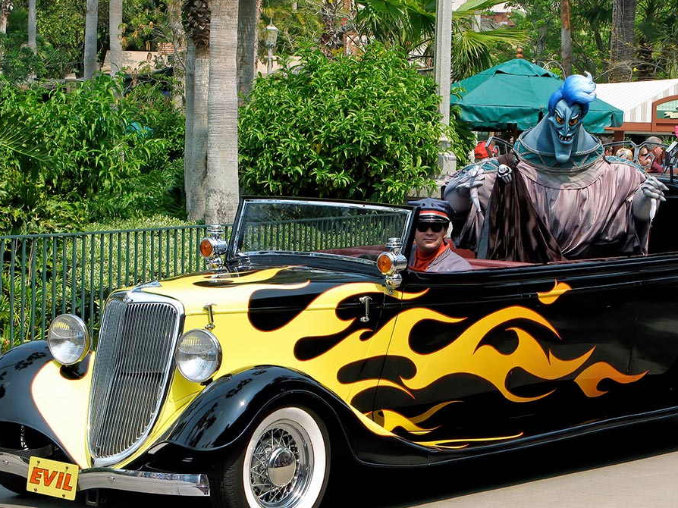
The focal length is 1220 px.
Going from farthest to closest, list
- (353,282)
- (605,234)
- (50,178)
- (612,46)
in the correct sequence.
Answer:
(612,46), (50,178), (605,234), (353,282)

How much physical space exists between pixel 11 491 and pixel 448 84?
10516mm

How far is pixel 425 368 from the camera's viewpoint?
6.65 m

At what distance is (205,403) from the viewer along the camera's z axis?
19.1 feet

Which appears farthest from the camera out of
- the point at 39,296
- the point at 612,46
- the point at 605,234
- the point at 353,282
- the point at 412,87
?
the point at 612,46

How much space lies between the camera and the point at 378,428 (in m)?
6.29

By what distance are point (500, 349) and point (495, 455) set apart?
626 mm

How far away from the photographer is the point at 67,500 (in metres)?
6.80

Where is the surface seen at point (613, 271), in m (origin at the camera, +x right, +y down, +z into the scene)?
(1.71, 0.11, 7.57)

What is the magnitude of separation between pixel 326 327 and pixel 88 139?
28.1 feet

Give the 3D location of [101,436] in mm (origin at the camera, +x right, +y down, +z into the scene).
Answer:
(-1208, 927, 6242)

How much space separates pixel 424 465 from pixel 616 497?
3.80 feet

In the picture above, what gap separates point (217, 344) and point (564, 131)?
11.9 ft

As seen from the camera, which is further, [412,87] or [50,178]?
[412,87]

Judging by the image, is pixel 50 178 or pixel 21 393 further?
pixel 50 178

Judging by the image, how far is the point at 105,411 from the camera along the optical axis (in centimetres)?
626

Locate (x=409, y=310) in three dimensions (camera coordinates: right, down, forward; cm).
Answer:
(38, 31, 662)

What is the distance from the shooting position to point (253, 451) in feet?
19.2

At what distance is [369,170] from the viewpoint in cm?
1565

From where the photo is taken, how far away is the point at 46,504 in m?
6.71

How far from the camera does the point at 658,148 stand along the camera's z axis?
19587mm

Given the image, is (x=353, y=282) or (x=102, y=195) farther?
(x=102, y=195)

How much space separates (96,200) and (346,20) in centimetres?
1398
